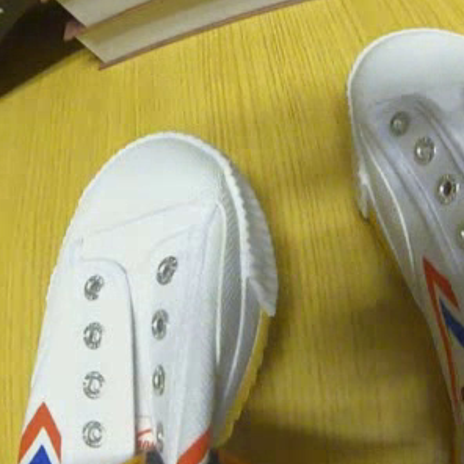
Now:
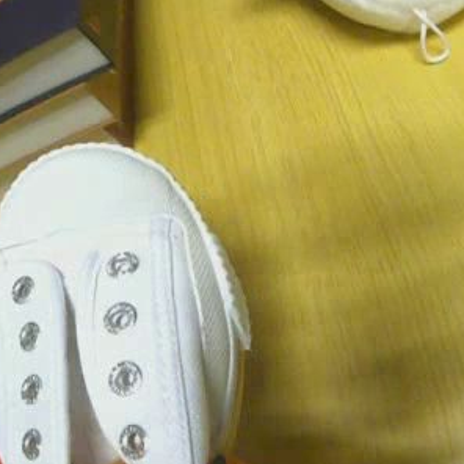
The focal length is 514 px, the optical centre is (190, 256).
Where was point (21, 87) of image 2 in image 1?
out of view
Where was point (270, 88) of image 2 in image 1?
out of view
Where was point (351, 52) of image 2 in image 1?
out of view
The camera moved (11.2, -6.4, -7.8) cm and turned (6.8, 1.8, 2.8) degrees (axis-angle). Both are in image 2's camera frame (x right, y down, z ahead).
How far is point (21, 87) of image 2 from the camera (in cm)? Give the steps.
Match in image 1: out of view, so can't triangulate
Depth by eye ≈ 29.8 cm
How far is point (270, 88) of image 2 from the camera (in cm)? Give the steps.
Match in image 1: out of view, so can't triangulate
Depth by eye ≈ 33.5 cm
